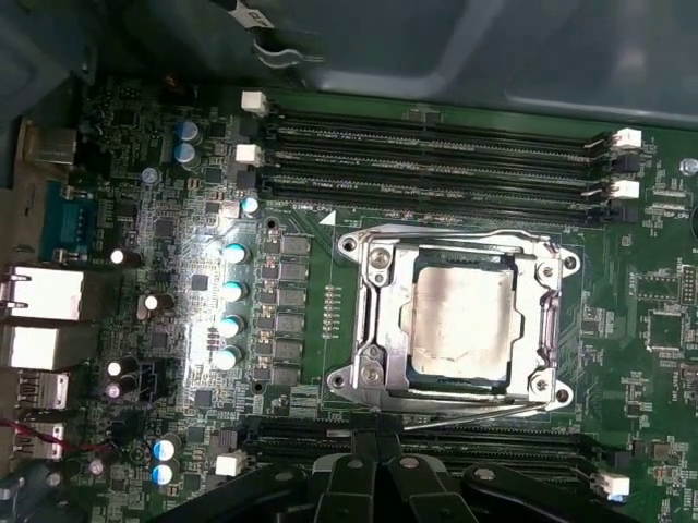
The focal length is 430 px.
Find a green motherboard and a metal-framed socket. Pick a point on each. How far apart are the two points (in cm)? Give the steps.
Green motherboard: pixel (197, 153), depth ≈ 17.5 cm
Metal-framed socket: pixel (371, 286), depth ≈ 17.5 cm
Offset across the image ≈ 8.9 cm
Depth offset = 17.5 − 17.5 = 0.0 cm
Straight-line distance = √(offset across the image² + depth offset²) = √(8.9² + 0.0²) = 8.9 cm
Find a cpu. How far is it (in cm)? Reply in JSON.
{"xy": [464, 325], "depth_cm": 17.4}
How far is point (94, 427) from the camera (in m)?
0.171
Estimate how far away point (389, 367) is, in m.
0.173
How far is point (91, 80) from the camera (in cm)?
14.0
